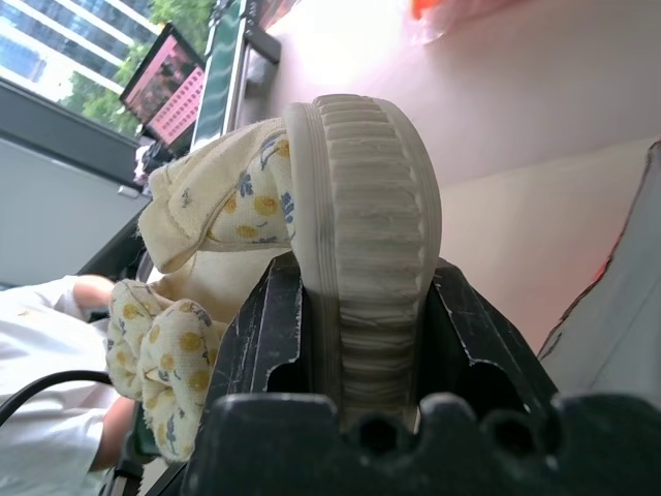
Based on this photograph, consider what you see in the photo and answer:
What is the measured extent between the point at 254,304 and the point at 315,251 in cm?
1.4

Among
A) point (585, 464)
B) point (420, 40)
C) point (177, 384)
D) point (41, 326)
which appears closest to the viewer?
point (585, 464)

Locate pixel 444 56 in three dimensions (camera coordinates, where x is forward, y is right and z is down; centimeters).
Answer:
(30.6, 8.8, -14.5)

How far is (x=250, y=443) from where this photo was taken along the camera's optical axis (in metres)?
0.053

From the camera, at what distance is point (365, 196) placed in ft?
0.227

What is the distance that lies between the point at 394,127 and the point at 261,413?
0.056 metres

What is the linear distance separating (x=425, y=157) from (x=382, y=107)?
1.7 cm

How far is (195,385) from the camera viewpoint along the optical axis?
0.090m

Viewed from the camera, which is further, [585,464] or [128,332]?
[128,332]

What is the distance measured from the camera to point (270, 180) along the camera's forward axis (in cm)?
8.4

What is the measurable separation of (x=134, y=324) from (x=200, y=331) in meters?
0.039

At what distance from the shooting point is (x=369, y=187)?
0.229 feet

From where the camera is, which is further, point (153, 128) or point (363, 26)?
point (153, 128)

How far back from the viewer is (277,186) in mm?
82

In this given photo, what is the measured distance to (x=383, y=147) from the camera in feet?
0.245

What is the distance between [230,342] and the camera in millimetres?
64

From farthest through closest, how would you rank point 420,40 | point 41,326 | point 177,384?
1. point 41,326
2. point 420,40
3. point 177,384

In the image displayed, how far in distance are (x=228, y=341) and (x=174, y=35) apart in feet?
2.634

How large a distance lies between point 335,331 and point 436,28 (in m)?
0.313

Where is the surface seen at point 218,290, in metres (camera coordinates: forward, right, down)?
(0.136, -0.036, 0.014)

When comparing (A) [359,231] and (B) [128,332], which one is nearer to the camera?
(A) [359,231]

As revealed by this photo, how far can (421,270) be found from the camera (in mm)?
69

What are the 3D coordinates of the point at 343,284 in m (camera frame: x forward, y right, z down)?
(0.069, 0.003, 0.006)
